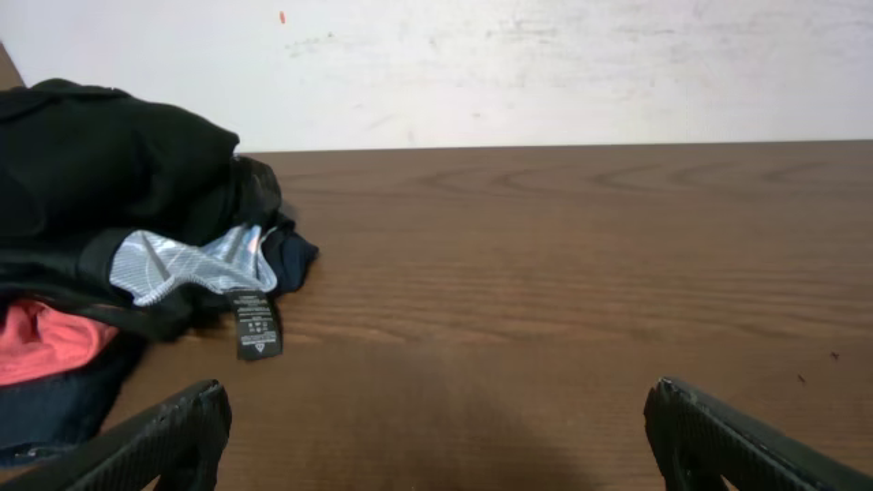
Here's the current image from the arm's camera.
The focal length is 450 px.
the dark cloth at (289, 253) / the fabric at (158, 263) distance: 101 millimeters
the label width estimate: 26 millimeters
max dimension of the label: 50 millimeters
